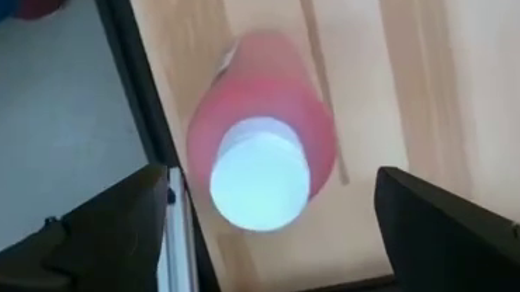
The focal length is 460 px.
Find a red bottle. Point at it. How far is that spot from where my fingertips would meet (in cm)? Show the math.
Where the fingertips would meet: pixel (274, 185), depth ≈ 10.9 cm
Red bottle: pixel (262, 129), depth ≈ 12.9 cm
Ahead = object depth − fingertip depth = 12.9 − 10.9 = 2.0 cm
Right of the fingertips ≈ -0.1 cm
Down from the fingertips ≈ -1.2 cm
Straight-line distance = √(ahead² + right² + down²) = √(2.0² + (-0.1)² + (-1.2)²) = 2.3 cm
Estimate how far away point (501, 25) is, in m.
0.259
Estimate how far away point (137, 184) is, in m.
0.092
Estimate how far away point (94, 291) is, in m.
0.065
